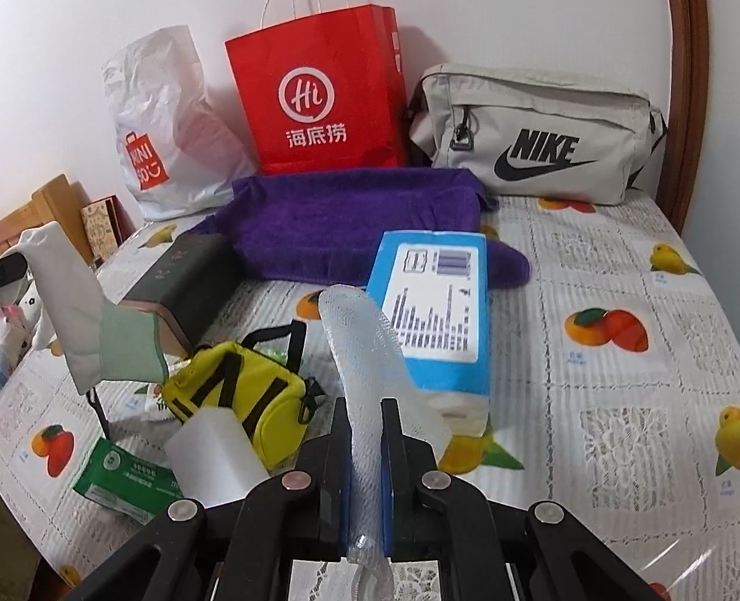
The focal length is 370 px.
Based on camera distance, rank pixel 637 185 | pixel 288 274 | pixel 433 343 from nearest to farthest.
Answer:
1. pixel 433 343
2. pixel 288 274
3. pixel 637 185

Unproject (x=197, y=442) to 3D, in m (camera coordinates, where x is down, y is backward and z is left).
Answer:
(0.081, -0.182, 0.100)

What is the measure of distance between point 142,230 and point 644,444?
30.21 inches

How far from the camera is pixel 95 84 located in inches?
22.48

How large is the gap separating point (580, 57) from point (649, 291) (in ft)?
1.33

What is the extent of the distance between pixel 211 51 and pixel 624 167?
2.353ft

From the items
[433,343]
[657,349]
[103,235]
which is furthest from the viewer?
[103,235]

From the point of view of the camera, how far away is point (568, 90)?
37.1 cm

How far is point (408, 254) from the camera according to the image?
282mm

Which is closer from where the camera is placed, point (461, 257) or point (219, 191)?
point (461, 257)

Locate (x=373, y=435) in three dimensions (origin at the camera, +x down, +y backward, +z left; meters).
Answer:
(0.038, -0.097, -0.001)

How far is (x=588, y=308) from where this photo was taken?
29.0 centimetres

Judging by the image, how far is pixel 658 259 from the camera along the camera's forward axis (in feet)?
1.08

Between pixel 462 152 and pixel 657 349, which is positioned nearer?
pixel 657 349

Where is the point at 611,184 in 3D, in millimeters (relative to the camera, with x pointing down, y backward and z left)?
(-164, -405, -333)

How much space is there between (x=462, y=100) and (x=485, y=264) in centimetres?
28.7

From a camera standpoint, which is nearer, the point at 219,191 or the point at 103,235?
the point at 219,191

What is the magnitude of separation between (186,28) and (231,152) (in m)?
0.24

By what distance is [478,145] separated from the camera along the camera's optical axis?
434 mm

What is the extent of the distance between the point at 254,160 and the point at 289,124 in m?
0.12

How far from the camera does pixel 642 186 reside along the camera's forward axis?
0.52 metres

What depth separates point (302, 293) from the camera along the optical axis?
36.1cm

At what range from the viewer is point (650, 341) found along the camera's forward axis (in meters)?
0.25
